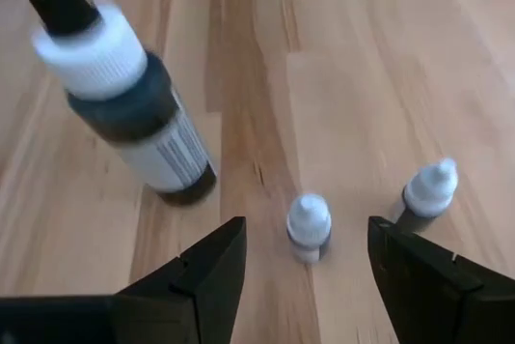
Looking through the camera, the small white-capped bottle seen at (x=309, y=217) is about 11.1 cm away.
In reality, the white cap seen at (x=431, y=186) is 1.6 cm wide.
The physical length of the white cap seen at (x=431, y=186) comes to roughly 2.6 cm.
